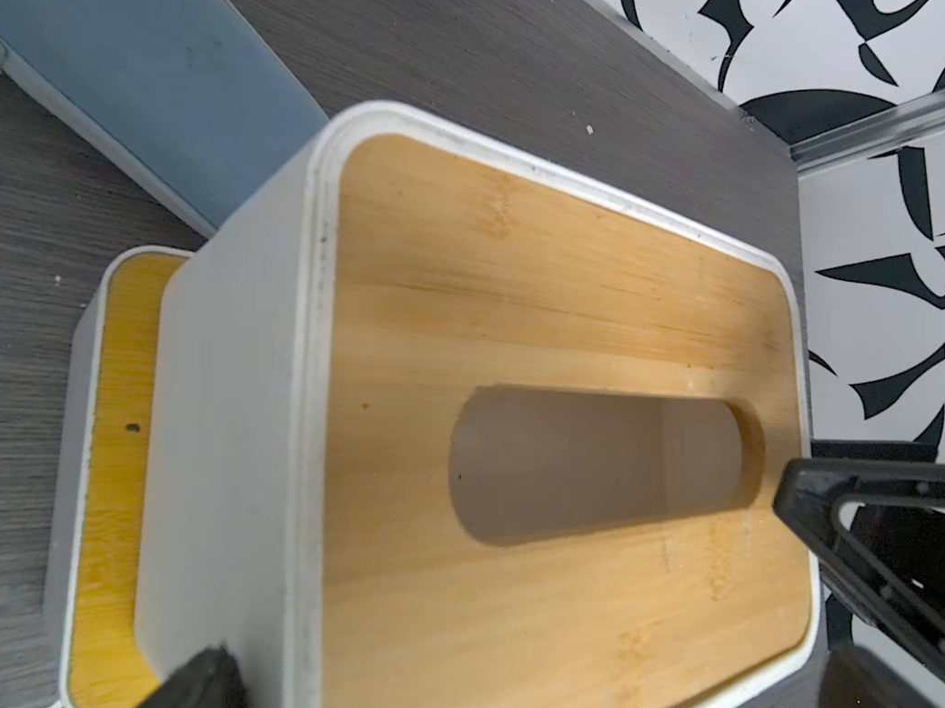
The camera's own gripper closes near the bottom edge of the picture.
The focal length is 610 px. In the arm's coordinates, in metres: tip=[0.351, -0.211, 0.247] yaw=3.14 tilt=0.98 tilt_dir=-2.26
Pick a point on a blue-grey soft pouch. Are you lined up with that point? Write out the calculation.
Blue-grey soft pouch: pixel (83, 5)
Spot straight below the gripper: (461, 666)
Gap right in the image ~ -0.056 m
Gap up in the image ~ 0.194 m
Image right, in the arm's axes = (cos(yaw), sin(yaw)) = (cos(3.14), sin(3.14)) = (-1.000, 0.002)
Image up, in the arm's axes = (-sin(yaw), cos(yaw)) = (-0.002, -1.000)
Move = gap right * image right + gap up * image up = -0.056 * (-1.000, 0.002) + 0.194 * (-0.002, -1.000) = (0.056, -0.194) m
New position = tip + move = (0.351, -0.211) + (0.056, -0.194) = (0.407, -0.405) m
Distance to move = sqrt(0.056**2 + (-0.194)**2) = 0.202 m
Lined up (within 0.02 m)? 0.202 >= 0.02, so no
